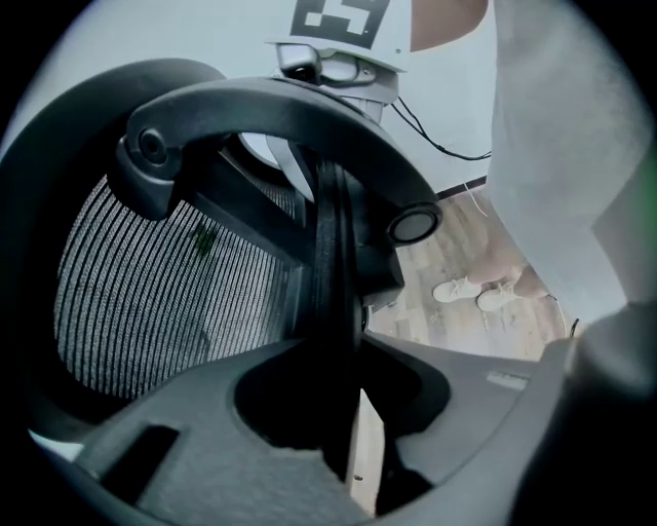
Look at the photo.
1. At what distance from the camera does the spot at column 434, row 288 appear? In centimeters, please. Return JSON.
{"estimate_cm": 87.1}
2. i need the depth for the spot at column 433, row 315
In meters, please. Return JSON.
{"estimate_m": 0.815}
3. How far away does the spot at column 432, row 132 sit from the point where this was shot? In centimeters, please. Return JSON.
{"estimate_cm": 69.3}
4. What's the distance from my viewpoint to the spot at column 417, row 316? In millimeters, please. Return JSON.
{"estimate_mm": 879}
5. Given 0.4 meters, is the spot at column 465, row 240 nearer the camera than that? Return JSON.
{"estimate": false}
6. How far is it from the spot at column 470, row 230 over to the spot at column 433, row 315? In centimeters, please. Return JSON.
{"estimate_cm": 61.6}
